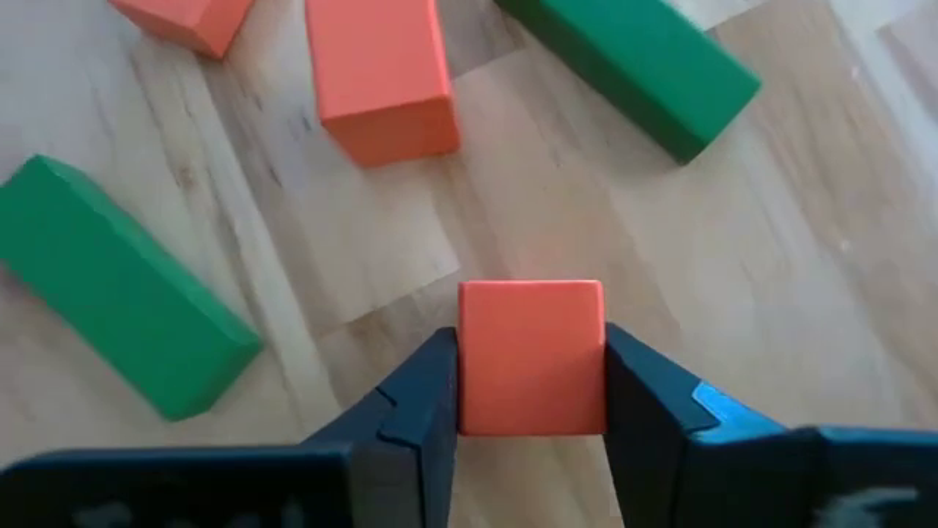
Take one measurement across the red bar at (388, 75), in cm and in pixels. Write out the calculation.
Real span ≈ 3.0 cm
Opposite edges: (315, 88), (446, 66)
Span in pixels = √((446 − 315)² + (88 − 66)²) = 133 px
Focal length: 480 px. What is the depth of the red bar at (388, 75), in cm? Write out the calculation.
Distance = focal length × real span / span in pixels = 480 × 3.0 / 133 = 10.8 cm
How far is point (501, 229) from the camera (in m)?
0.132
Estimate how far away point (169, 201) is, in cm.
13.6
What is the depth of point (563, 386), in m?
0.094
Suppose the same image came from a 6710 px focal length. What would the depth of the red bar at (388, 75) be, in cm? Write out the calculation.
Distance = focal length × real span / span in pixels = 6710 × 3.0 / 133 = 151.4 cm
